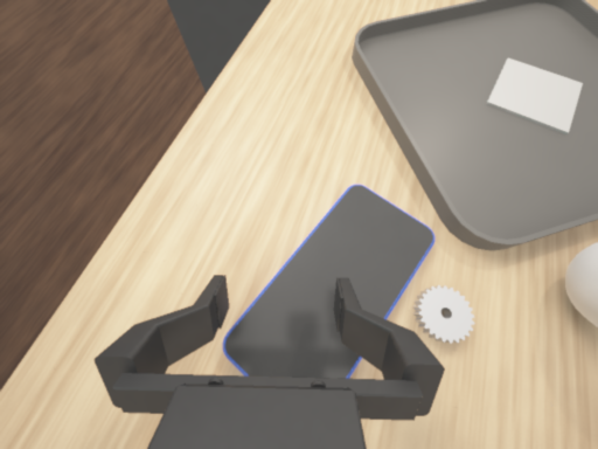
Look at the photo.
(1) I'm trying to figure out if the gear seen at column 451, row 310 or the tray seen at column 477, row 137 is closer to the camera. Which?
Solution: The gear
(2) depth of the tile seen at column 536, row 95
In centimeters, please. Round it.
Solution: 22 centimeters
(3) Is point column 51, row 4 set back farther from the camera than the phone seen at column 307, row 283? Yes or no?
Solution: Yes
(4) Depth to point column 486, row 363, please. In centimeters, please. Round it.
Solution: 15 centimeters
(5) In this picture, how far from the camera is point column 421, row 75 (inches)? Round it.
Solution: 9 inches
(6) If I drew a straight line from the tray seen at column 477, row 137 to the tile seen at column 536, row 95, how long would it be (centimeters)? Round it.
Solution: 8 centimeters
